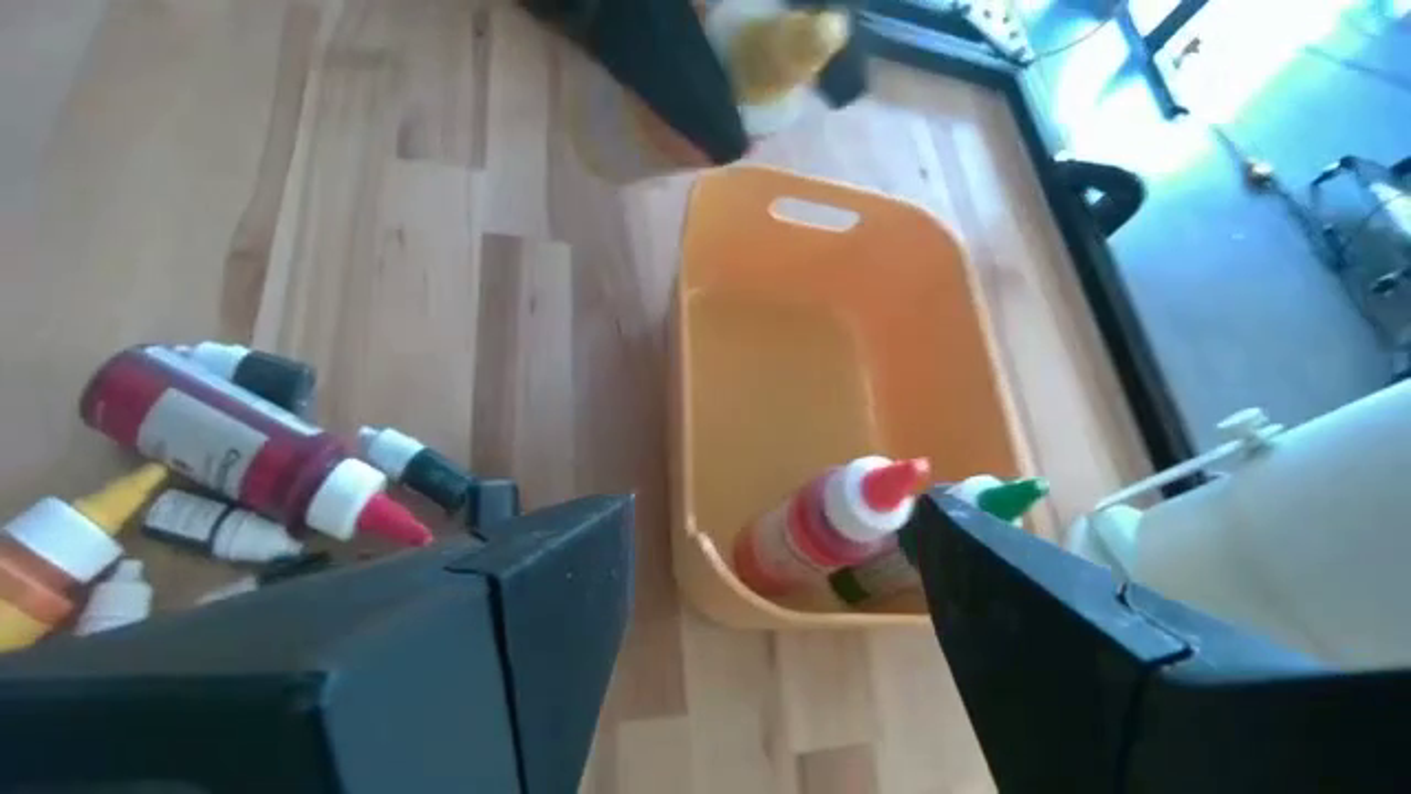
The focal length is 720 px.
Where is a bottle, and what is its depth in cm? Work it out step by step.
Position in the image: (184, 417)
Edge pixels: (239, 501), (285, 411)
Size in the image = sqrt((285 - 239)^2 + (501 - 411)^2) = 101 px
True size ≈ 3.4 cm
Distance = focal length * true size / size in the image = 720 * 3.4 / 101 = 24.2 cm
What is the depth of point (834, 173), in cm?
47.6
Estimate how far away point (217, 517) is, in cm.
24.6
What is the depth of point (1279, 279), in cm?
234.9
